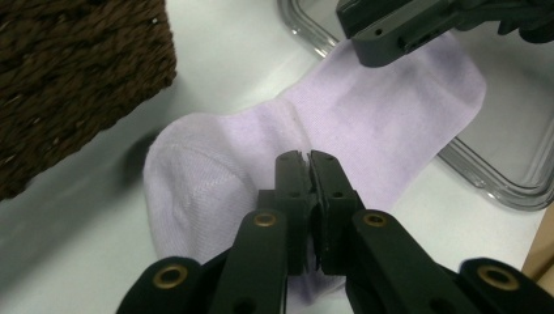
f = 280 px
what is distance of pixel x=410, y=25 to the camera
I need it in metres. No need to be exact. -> Somewhere near 0.12 metres.
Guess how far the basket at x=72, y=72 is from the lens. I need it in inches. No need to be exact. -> I'd estimate 4 inches.
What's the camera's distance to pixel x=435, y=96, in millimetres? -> Roughly 150 millimetres.
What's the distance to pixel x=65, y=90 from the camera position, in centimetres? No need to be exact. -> The camera is 10 centimetres from pixel x=65, y=90.
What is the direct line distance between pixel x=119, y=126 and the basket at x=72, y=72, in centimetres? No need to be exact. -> Around 4 centimetres.
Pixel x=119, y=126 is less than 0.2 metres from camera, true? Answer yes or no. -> Yes
